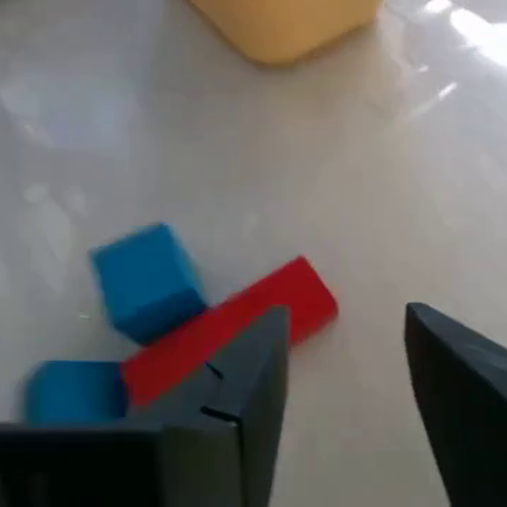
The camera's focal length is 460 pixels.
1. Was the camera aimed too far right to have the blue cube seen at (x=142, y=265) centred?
yes
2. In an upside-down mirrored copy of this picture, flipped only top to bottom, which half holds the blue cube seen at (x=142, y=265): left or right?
left
